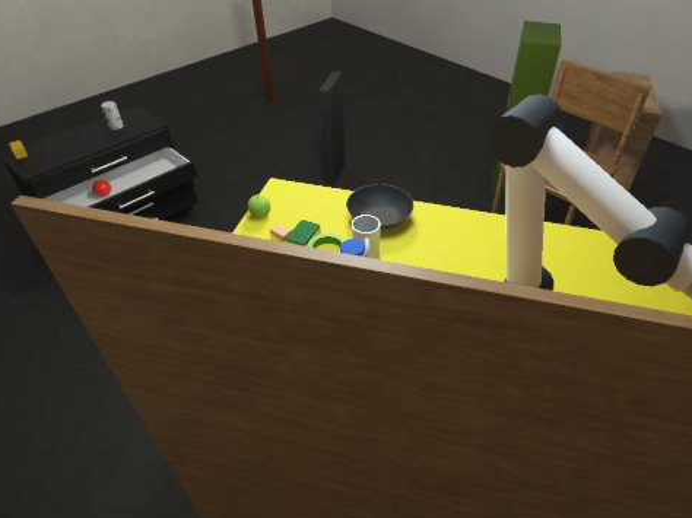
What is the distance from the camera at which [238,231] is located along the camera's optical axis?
1.371m

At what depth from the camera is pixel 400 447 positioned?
89.5cm

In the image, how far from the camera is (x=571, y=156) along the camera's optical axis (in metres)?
0.774

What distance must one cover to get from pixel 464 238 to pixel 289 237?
45.3cm

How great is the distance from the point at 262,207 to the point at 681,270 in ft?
3.201

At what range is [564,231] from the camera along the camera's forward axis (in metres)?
1.337

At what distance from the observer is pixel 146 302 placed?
2.637 ft

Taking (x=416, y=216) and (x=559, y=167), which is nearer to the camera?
(x=559, y=167)

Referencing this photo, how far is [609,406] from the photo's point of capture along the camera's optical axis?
66.1cm

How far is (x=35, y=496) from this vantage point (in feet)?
5.989

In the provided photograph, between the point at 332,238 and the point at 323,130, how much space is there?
5.615ft

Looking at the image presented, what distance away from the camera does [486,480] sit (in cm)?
89.3

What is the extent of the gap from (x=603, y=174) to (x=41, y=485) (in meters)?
2.044

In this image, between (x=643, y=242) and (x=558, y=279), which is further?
(x=558, y=279)

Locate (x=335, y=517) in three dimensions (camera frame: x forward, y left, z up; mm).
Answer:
(1219, 26, -618)

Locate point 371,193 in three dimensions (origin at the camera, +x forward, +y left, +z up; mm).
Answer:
(1435, -72, 184)
